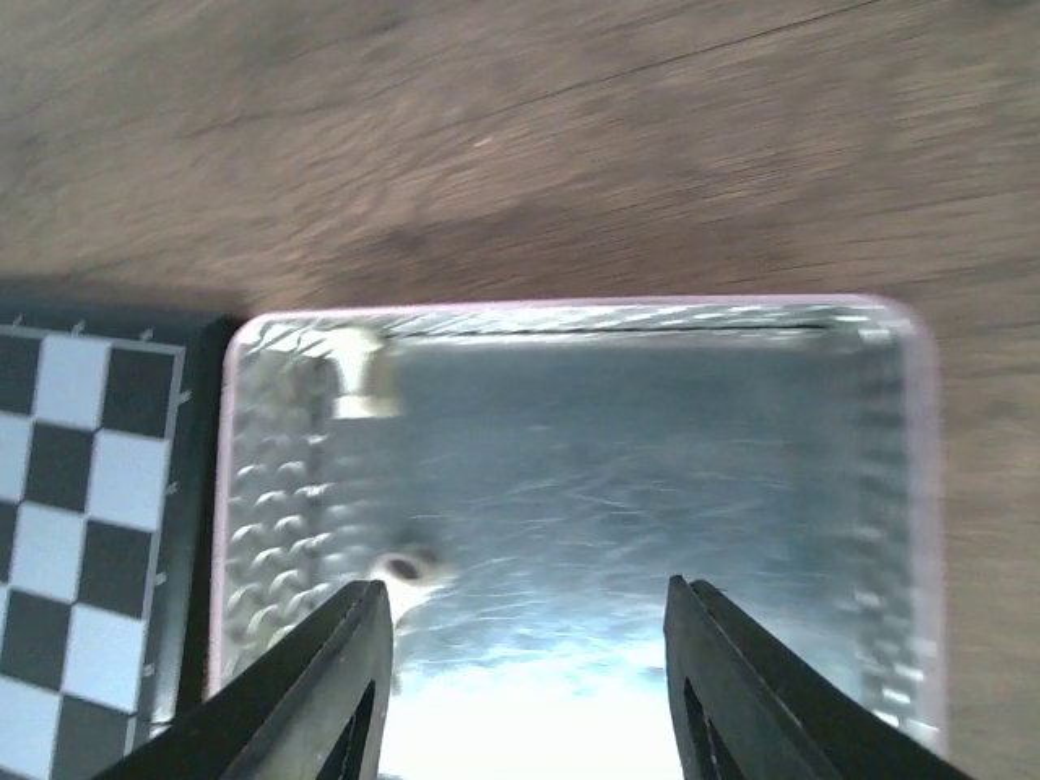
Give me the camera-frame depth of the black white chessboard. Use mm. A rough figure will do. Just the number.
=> 227
